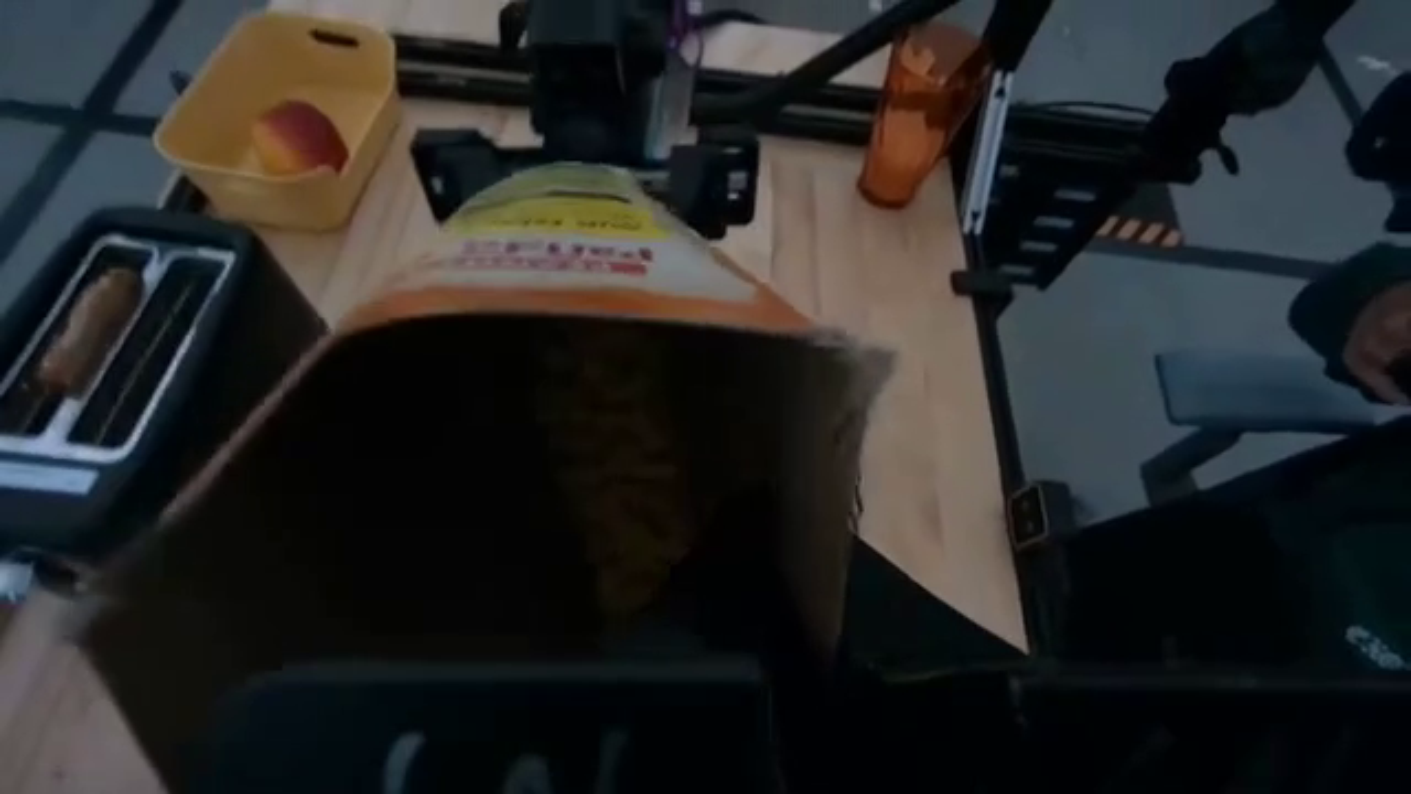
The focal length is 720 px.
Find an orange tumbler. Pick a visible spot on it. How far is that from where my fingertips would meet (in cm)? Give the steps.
Where the fingertips would meet: pixel (776, 528), depth ~ 11.0 cm
Orange tumbler: pixel (938, 65), depth ~ 62.1 cm
Forward = object depth - fingertip depth = 62.1 - 11.0 = 51.1 cm
Right of the fingertips ~ 18.9 cm
Down from the fingertips ~ -31.5 cm
Total distance = sqrt(forward**2 + right**2 + down**2) = sqrt(51.1**2 + 18.9**2 + (-31.5)**2) = 62.9 cm
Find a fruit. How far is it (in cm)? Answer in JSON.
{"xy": [296, 135], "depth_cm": 60.4}
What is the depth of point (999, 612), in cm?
54.1
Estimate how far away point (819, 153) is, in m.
0.757
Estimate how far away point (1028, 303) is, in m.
1.807
